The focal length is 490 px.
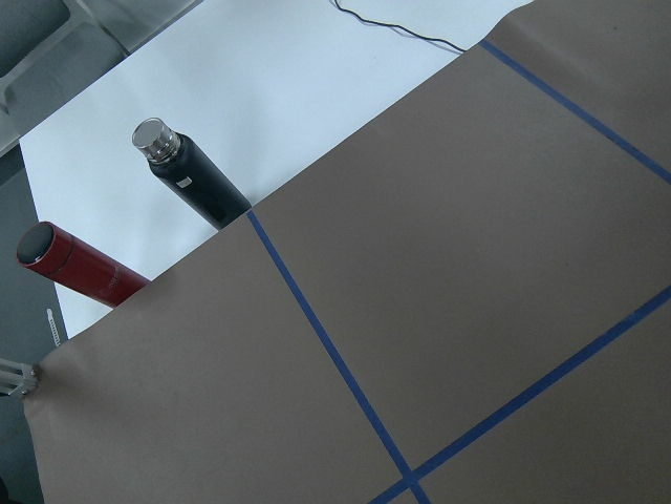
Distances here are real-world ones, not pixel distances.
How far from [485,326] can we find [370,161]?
0.881ft

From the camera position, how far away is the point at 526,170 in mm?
574

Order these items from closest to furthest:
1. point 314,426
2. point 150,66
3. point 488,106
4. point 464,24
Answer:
point 314,426
point 488,106
point 464,24
point 150,66

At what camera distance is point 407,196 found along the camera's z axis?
0.61 m

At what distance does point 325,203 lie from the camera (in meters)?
0.65

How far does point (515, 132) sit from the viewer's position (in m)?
0.60

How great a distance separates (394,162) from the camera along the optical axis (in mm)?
640

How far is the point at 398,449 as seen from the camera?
49.1 centimetres

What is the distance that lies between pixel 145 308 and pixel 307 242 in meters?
0.25

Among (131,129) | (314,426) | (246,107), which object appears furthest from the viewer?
(131,129)

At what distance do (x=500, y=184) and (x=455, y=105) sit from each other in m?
0.14

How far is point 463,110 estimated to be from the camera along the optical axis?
2.097 feet

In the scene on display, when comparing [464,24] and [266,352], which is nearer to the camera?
[266,352]

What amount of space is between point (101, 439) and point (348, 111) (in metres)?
0.62

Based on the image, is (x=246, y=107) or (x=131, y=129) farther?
(x=131, y=129)

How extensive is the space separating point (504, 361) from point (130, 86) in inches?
39.12

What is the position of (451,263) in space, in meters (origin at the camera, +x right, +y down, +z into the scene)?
(0.132, 0.009, 0.557)

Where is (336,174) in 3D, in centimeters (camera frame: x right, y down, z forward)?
(0.0, -10.9, 66.3)

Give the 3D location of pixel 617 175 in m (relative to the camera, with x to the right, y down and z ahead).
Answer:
(0.309, -0.087, 0.536)

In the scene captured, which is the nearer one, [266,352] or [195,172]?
[266,352]

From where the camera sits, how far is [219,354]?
60.3 cm

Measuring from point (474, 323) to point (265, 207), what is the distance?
1.061 feet

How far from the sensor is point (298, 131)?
2.835ft
